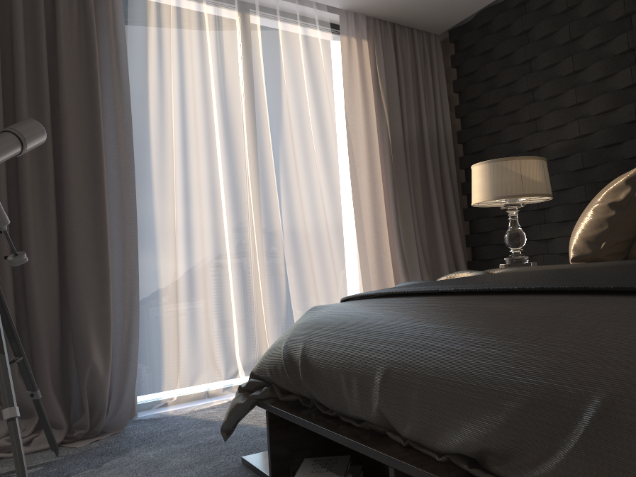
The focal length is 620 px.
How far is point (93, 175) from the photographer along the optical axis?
127 inches

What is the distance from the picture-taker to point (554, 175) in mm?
3785

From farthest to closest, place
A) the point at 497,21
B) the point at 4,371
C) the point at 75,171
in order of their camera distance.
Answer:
the point at 497,21 > the point at 75,171 > the point at 4,371

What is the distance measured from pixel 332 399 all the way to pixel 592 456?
0.93 metres

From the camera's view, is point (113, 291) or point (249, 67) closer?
point (113, 291)

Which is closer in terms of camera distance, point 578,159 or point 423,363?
point 423,363

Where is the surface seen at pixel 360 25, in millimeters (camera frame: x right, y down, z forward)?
(302, -1508, 4379)

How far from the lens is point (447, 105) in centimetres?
478

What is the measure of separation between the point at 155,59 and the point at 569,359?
315 cm

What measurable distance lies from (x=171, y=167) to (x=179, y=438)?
1447 mm

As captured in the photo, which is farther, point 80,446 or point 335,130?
point 335,130

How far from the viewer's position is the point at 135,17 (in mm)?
3531

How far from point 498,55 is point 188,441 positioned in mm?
3159

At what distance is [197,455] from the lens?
2.56 m

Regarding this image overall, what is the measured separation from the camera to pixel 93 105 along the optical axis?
10.7 feet

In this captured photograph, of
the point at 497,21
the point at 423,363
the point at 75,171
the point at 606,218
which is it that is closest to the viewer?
the point at 423,363

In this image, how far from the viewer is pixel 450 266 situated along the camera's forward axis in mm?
4539

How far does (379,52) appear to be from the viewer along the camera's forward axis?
14.6 ft

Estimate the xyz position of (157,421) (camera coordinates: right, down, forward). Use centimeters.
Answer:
(-80, 92, 329)

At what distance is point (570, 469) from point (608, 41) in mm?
3143

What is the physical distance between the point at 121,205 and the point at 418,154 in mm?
2181

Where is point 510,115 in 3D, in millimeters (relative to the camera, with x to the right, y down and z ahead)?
(1330, -854, 4172)

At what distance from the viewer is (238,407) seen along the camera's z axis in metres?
2.23
